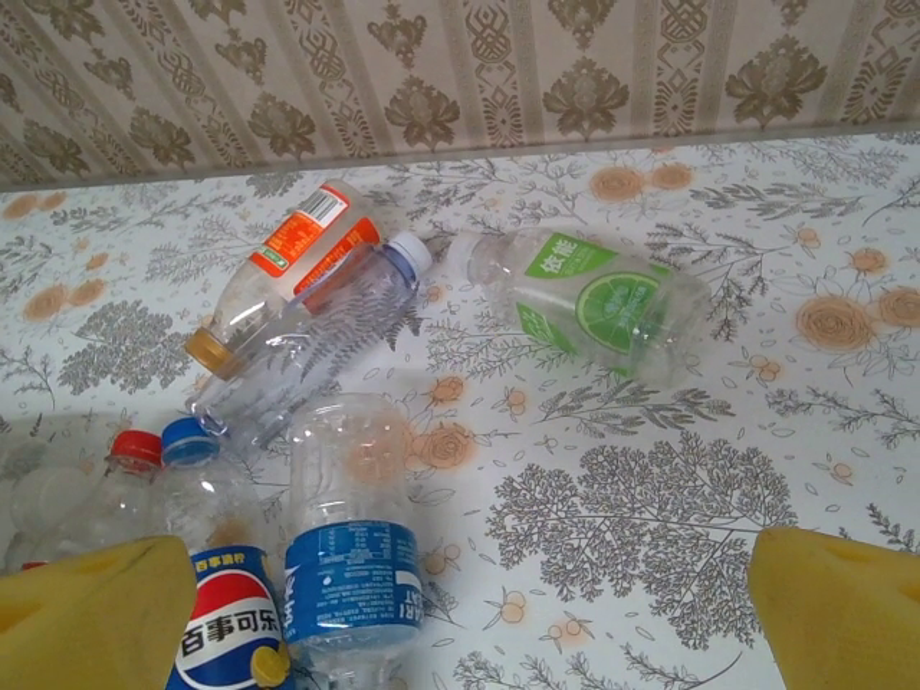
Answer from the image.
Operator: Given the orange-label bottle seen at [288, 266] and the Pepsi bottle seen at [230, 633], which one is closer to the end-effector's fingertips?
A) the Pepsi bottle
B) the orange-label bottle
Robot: A
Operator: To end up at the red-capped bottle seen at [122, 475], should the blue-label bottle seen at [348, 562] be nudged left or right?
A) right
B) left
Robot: B
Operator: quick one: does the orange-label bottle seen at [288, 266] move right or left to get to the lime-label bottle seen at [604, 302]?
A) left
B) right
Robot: B
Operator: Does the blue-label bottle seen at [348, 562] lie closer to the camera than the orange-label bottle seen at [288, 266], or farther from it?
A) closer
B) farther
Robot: A
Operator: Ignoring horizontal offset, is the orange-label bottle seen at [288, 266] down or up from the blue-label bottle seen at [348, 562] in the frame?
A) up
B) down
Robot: A
